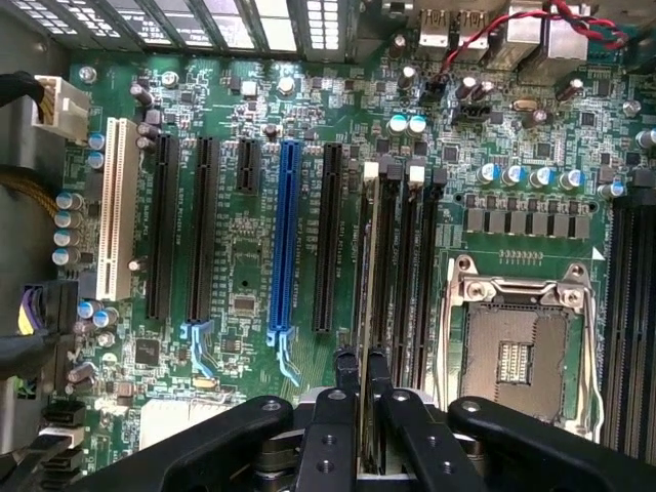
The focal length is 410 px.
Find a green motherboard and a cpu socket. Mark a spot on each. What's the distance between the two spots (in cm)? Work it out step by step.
Green motherboard: at (247, 257), depth ~ 20.1 cm
Cpu socket: at (518, 350), depth ~ 19.6 cm
Difference across the image ~ 14.1 cm
Depth difference = 20.1 - 19.6 = 0.5 cm
Straight-line distance = sqrt(difference across the image**2 + depth difference**2) = sqrt(14.1**2 + 0.5**2) = 14.1 cm
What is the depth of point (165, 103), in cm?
20.1
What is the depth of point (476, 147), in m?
0.198
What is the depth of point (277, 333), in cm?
18.8
